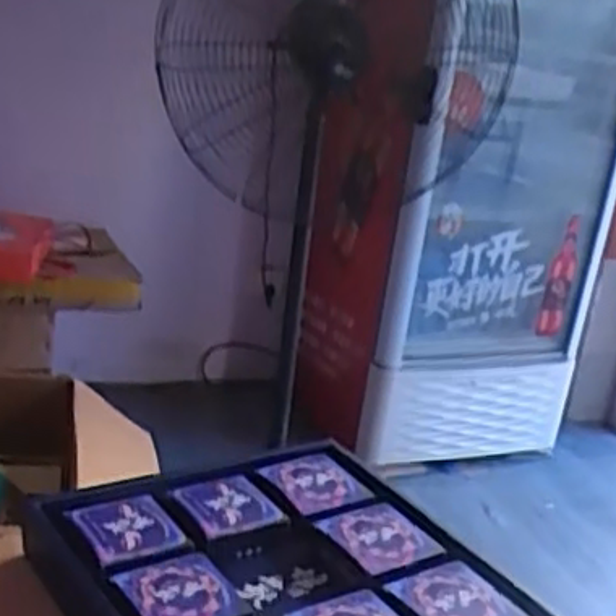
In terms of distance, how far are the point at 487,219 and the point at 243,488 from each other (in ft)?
6.684

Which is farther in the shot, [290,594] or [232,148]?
[232,148]

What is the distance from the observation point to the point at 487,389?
281.5 centimetres

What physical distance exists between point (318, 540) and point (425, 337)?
187.3 centimetres

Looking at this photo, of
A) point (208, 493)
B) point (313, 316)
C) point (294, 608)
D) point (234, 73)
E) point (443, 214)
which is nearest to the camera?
point (294, 608)

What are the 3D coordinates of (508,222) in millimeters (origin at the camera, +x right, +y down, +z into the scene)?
(548, -233, 2784)

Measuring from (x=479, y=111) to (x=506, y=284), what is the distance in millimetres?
635

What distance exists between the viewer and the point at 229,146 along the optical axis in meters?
2.051

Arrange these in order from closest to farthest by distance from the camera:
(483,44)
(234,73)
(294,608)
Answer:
(294,608), (234,73), (483,44)

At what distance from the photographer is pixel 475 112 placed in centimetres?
230.8

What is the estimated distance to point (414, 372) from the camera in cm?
270.8

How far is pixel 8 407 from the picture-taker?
1.809 m

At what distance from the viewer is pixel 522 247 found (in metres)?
2.799

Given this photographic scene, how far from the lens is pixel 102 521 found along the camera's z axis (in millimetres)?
857

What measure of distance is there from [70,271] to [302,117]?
84.8 centimetres

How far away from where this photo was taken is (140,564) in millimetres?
797

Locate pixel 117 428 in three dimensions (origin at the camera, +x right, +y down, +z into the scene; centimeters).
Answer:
(-39.4, 25.0, 201.2)

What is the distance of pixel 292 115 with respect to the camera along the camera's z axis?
1.999 meters

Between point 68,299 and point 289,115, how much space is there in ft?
2.513

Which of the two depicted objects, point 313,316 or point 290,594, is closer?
point 290,594

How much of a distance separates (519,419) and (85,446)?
139.9cm

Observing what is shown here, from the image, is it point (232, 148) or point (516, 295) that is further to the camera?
point (516, 295)

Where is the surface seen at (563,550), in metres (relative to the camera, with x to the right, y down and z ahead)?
(0.662, 0.632, 2.615)
